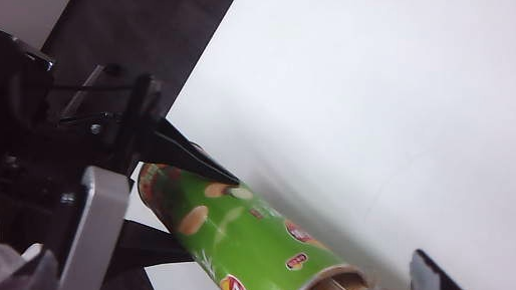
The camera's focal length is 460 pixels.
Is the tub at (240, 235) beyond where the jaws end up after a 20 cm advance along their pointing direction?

nope

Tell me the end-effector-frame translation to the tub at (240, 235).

left 1.4 cm; down 14.4 cm; forward 12.4 cm

